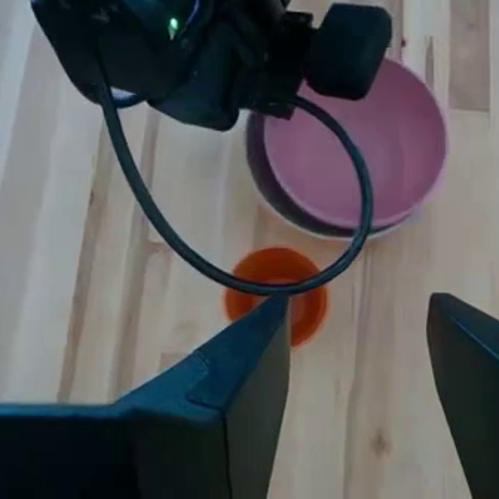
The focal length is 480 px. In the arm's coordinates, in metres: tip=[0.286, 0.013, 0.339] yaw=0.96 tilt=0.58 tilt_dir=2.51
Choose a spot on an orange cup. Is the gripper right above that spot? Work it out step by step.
Orange cup: at (272, 266)
Spot straight below the gripper: (317, 344)
Gap right in the image ≈ -0.036 m
Gap up in the image ≈ 0.058 m
Image right, in the arm's axes = (cos(yaw), sin(yaw)) = (cos(0.96), sin(0.96)) = (0.574, 0.819)
Image up, in the arm's axes = (-sin(yaw), cos(yaw)) = (-0.819, 0.574)
Move = gap right × image right + gap up × image up = -0.036 × (0.574, 0.819) + 0.058 × (-0.819, 0.574) = (-0.068, 0.004) m
Goal = tip + move = (0.286, 0.013) + (-0.068, 0.004) = (0.218, 0.017) m
Length of the move = √((-0.068)² + 0.004²) = 0.068 m
Lined up (within 0.02 m)? 0.068 ≥ 0.02, so no
